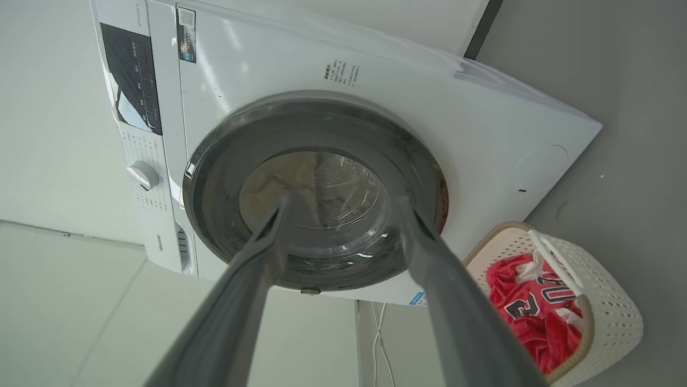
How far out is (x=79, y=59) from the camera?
2.734 ft

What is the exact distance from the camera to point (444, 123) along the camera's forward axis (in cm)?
43.4

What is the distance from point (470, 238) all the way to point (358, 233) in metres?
0.26

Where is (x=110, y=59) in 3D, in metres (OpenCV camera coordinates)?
(-0.339, -0.194, 0.375)

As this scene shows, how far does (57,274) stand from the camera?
3.524ft

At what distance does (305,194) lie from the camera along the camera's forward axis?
22.07 inches

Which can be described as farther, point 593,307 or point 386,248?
point 386,248

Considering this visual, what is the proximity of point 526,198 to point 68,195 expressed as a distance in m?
1.72

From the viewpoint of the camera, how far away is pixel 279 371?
1.19 m

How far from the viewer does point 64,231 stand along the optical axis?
4.158 ft

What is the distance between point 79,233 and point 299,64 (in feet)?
5.21

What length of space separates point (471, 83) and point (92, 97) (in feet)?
3.97

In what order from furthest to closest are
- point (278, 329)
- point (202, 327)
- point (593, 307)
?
point (278, 329) > point (593, 307) > point (202, 327)

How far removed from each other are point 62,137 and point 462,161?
141.2cm

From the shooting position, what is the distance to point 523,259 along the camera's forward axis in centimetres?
52.3

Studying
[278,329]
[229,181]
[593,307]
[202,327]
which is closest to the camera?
[202,327]

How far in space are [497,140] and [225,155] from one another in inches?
17.94

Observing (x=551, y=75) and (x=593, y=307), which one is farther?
(x=551, y=75)

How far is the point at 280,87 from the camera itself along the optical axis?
0.39 m

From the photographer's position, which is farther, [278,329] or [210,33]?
[278,329]

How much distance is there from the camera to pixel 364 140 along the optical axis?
397 millimetres

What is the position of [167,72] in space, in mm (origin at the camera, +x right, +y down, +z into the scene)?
(-253, -173, 380)

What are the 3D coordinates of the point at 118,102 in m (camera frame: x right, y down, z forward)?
(-0.358, -0.142, 0.417)
